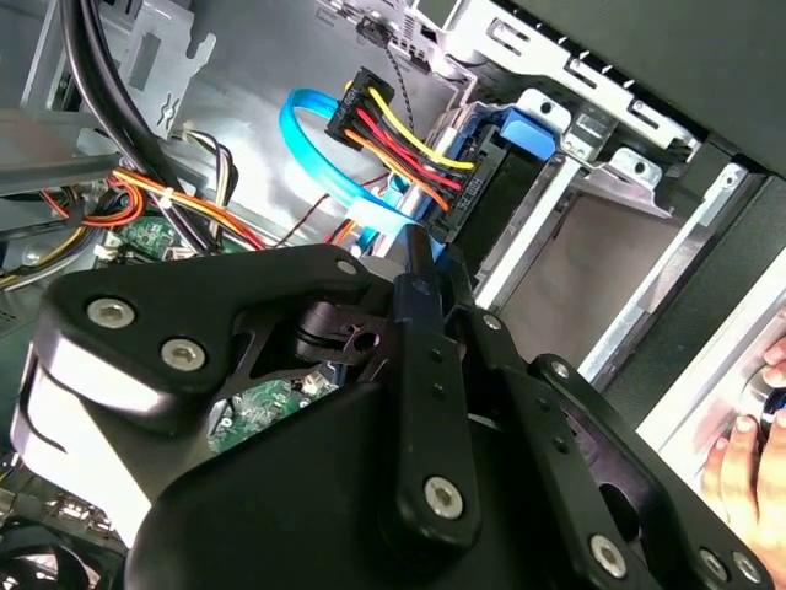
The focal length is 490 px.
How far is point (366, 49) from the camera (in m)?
0.291
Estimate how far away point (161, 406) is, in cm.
6.6
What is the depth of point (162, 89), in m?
0.243
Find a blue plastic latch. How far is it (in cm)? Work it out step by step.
Position in the image: (522, 132)
Endpoints: (505, 121), (554, 150)
Size in pixels = √((554 - 505)² + (150 - 121)²) = 57 px
Real size ≈ 1.8 cm
Depth = focal length · real size / size in pixels = 490 · 1.8 / 57 = 15.5 cm
